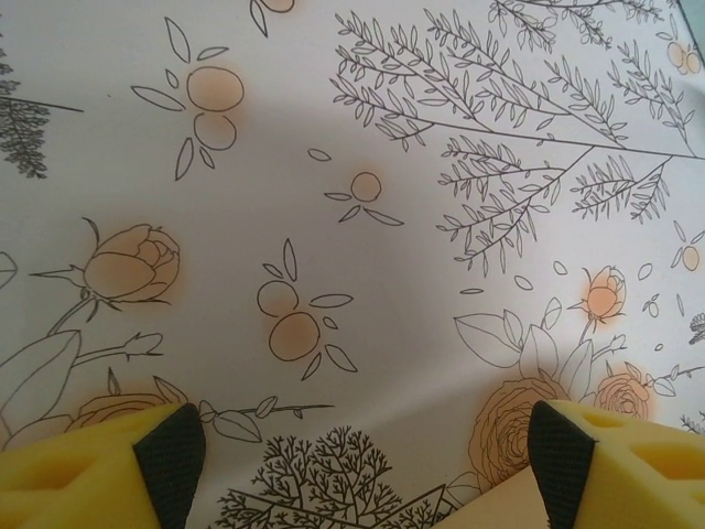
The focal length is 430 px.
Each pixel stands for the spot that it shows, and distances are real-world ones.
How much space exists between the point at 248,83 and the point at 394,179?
4.4 cm

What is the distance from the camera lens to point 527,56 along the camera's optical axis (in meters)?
0.135

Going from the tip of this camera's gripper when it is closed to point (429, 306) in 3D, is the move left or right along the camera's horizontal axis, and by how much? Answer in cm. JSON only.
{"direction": "right", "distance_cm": 1.8}

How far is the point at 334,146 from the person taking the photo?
0.361ft

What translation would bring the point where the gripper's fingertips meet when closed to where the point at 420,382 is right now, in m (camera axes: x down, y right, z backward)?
(-0.003, 0.015, -0.022)

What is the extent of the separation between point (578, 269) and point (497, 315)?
36mm

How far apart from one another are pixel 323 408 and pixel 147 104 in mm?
82

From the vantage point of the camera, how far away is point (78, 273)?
0.089 m

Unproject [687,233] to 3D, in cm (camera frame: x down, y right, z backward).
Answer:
(-1.2, 12.4, -15.9)

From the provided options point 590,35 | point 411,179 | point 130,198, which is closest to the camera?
point 130,198

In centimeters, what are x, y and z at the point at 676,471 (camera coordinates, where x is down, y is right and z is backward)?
(3.4, 5.3, -7.0)

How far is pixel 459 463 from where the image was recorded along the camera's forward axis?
0.391ft

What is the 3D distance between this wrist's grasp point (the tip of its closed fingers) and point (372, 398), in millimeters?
17

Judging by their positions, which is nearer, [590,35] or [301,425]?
[301,425]

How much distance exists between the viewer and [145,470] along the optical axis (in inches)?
2.83

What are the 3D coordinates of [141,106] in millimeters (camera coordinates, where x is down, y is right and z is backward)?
(-35, -48, -94)

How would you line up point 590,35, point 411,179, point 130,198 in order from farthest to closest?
point 590,35 → point 411,179 → point 130,198

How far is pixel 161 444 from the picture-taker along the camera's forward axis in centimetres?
7.8

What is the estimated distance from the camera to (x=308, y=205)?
0.107 m

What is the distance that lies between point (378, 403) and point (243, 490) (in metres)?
0.038

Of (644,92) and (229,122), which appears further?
(644,92)

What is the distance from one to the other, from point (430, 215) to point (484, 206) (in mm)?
19

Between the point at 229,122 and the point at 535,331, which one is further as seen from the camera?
the point at 535,331

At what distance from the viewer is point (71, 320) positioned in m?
0.088

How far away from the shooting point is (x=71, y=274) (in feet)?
0.289

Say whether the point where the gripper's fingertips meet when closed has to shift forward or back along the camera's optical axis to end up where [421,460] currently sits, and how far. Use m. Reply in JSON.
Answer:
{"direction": "forward", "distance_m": 0.021}
